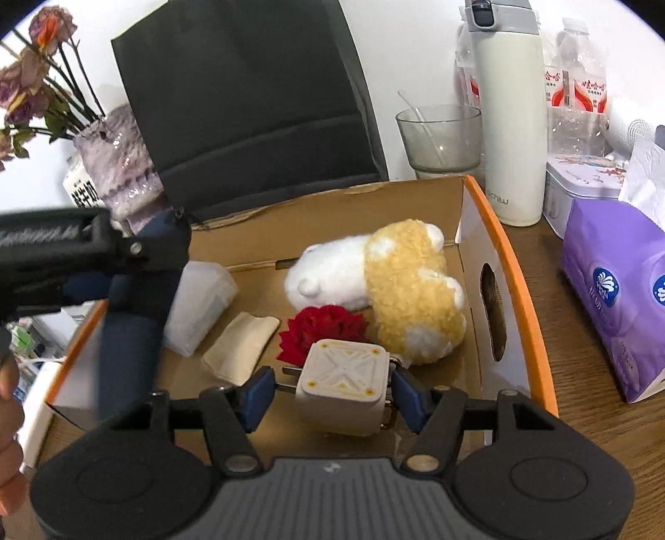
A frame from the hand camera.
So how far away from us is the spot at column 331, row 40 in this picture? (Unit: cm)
18.7 cm

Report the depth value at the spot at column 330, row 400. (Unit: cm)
12.3 cm

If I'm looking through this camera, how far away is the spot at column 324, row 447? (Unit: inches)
6.6 in

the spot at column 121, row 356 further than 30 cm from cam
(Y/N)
N

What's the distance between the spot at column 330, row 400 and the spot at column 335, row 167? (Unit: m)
0.229 m

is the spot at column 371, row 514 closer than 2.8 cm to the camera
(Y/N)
N

